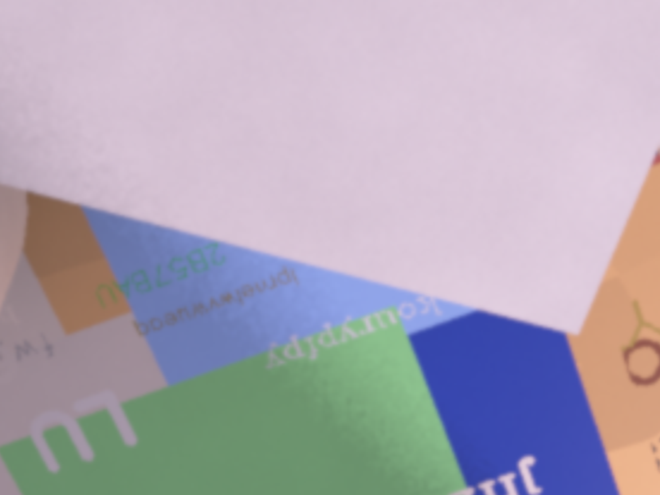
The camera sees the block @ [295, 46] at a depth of 0.203 meters.
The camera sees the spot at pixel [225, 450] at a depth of 0.291 meters.
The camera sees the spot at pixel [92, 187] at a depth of 0.210 meters.
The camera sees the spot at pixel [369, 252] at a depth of 0.217 meters.
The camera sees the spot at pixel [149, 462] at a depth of 0.291 meters.
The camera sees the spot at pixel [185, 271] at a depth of 0.274 meters.
